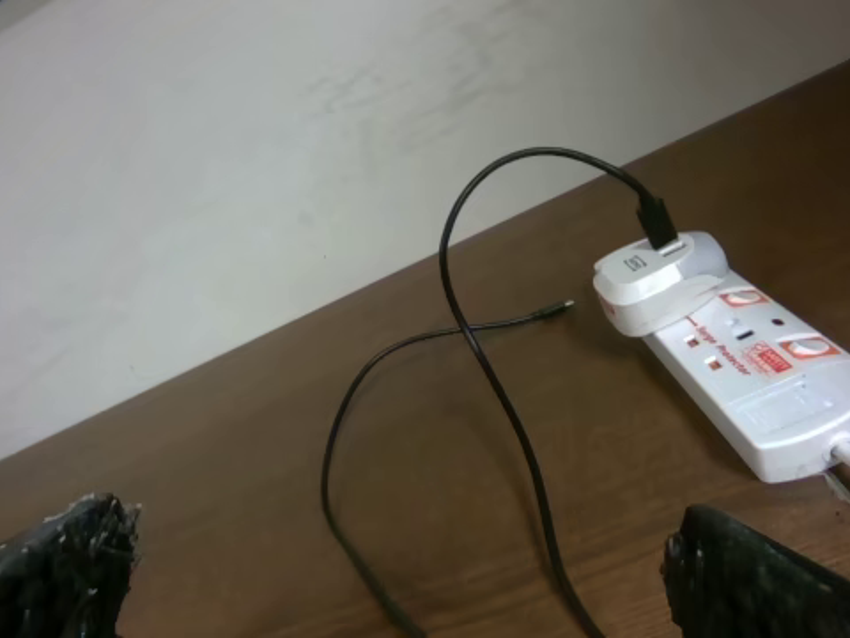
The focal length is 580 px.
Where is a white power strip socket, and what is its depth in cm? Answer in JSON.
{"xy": [790, 397], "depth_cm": 25.5}
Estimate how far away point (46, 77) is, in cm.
51.9
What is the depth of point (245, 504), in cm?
41.2
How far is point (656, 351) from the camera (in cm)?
33.1
